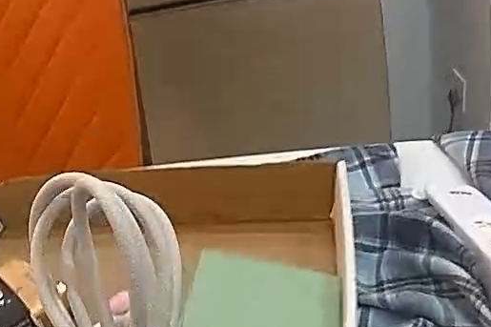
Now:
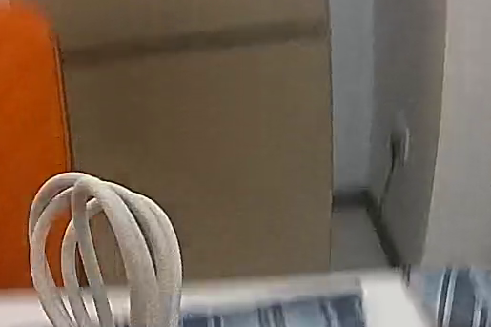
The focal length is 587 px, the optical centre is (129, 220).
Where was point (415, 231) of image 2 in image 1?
hidden
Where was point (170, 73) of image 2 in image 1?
[228, 21]
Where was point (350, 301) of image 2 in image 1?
[383, 151]
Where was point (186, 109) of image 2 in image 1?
[245, 54]
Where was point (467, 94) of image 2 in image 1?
out of view
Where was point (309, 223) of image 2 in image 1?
hidden
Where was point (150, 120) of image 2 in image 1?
[212, 67]
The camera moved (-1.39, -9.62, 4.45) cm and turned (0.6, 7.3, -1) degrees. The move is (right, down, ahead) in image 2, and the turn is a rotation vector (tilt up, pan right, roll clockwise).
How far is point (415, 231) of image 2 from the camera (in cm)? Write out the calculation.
In image 1: hidden, so can't triangulate
Estimated depth ~ 127.4 cm
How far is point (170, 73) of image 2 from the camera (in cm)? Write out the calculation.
In image 1: (228, 21)
Lens distortion: too large to triangulate
Estimated depth ~ 97.2 cm
